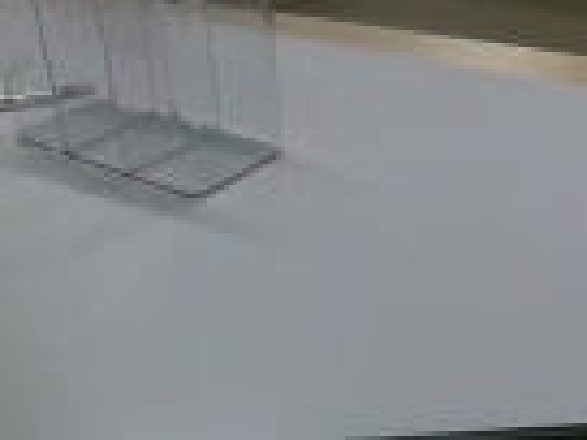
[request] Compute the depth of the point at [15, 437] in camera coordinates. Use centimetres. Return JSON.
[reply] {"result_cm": 26.4}
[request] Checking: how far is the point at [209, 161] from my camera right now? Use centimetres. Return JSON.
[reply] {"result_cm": 39.0}
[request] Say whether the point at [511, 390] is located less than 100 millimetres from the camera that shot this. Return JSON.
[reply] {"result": false}
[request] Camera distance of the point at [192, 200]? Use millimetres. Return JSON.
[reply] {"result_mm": 387}
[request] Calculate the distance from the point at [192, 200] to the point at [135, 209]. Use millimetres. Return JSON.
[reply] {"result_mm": 23}
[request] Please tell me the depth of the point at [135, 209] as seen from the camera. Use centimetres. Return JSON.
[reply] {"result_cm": 38.5}
